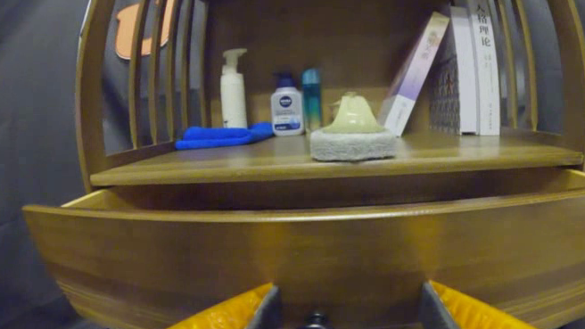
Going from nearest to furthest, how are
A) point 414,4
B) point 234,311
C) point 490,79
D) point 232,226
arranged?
point 234,311
point 232,226
point 490,79
point 414,4

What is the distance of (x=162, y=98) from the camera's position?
45.8 centimetres

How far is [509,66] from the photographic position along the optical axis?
0.294 m

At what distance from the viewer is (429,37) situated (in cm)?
34.7

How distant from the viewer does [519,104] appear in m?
0.305

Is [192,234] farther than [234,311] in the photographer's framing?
Yes

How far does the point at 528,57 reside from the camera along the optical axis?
248 millimetres

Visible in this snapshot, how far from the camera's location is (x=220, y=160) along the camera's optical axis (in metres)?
0.301

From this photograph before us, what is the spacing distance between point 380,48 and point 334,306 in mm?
526

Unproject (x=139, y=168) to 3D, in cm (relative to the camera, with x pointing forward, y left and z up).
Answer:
(30.1, 18.1, -0.3)

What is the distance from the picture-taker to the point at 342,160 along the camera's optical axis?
0.223m

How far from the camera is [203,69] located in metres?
0.555

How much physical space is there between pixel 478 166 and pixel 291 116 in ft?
1.269

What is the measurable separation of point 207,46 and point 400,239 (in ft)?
1.941

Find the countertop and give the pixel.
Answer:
(276, 160)

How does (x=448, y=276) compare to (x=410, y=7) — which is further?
(x=410, y=7)

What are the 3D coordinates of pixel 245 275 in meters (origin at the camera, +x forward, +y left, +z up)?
(0.148, 0.029, -0.069)

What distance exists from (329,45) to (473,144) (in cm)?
37.6
